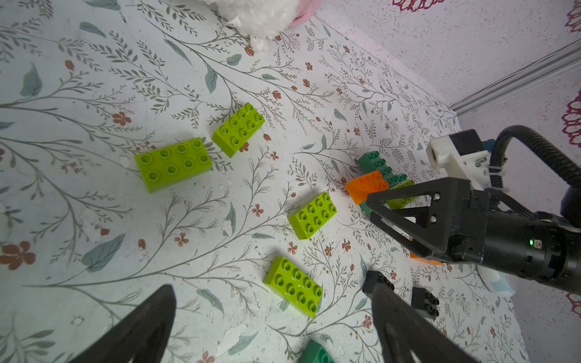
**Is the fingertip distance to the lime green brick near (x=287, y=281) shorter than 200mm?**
yes

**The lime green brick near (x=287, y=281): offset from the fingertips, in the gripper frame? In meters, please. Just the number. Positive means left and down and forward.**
-0.012, 0.101, 0.085

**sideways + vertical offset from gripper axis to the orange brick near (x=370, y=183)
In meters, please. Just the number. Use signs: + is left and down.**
-0.137, 0.050

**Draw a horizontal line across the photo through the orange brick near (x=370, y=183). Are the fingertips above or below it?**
below

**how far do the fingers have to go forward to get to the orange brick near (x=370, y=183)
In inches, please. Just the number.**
7.8

